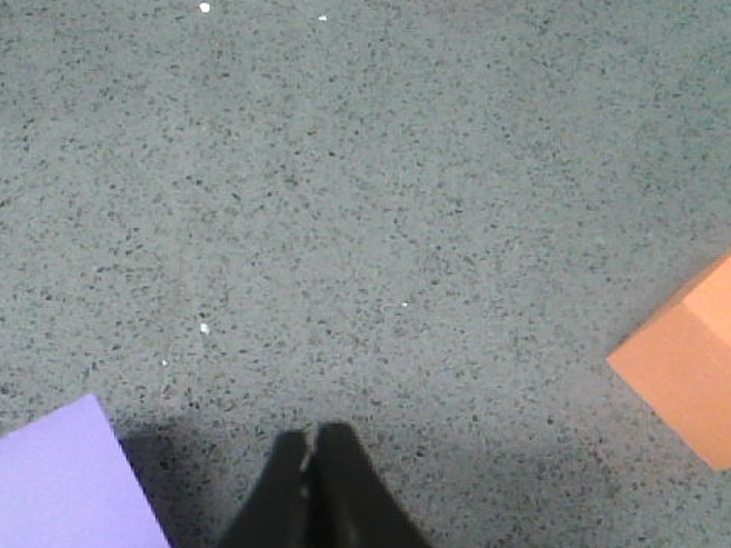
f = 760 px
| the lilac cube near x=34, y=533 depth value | 20.3 centimeters |
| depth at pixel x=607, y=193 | 36.2 centimeters |
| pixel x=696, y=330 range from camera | 27.3 centimeters |
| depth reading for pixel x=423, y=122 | 36.3 centimeters |
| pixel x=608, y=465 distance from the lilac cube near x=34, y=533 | 21.1 centimeters |
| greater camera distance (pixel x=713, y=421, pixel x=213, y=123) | pixel x=213, y=123 |
